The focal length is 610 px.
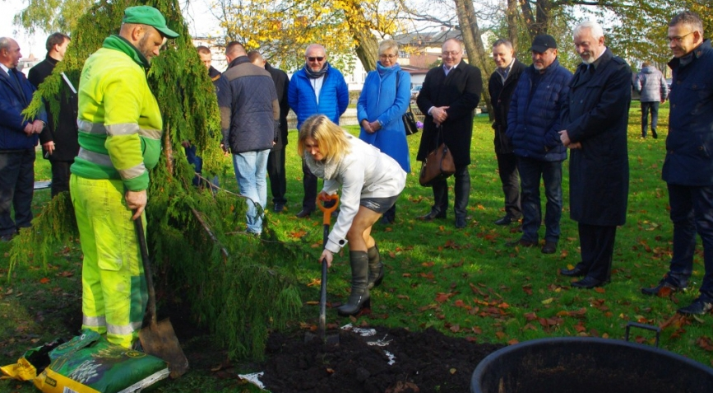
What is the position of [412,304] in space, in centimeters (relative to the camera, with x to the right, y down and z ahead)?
(50, 96, 546)

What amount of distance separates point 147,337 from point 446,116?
15.6ft

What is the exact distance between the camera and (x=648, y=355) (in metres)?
2.72

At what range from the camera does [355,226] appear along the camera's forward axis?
203 inches

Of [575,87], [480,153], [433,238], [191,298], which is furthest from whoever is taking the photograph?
[480,153]

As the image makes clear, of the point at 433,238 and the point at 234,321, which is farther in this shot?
the point at 433,238

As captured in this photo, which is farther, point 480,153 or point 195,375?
point 480,153

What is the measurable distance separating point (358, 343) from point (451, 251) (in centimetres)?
289

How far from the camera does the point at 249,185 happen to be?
7340 mm

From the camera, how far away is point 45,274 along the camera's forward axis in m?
6.21

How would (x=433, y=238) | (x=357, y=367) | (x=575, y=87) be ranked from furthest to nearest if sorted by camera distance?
1. (x=433, y=238)
2. (x=575, y=87)
3. (x=357, y=367)

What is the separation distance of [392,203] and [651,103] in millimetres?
13358

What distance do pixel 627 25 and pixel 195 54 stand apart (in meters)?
21.1

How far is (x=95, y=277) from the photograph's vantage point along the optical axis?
4.32m

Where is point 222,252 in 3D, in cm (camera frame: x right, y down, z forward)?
(-97, 40, 446)

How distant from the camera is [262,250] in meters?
4.85

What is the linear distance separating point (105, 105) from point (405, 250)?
404 centimetres

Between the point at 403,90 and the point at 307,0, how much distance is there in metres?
12.2

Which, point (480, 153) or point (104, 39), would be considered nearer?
point (104, 39)

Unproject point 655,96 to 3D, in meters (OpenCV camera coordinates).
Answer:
(7.78, -2.58, 15.75)

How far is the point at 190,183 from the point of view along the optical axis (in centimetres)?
484

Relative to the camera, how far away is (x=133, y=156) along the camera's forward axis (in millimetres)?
3884

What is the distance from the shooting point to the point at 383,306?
17.9 feet
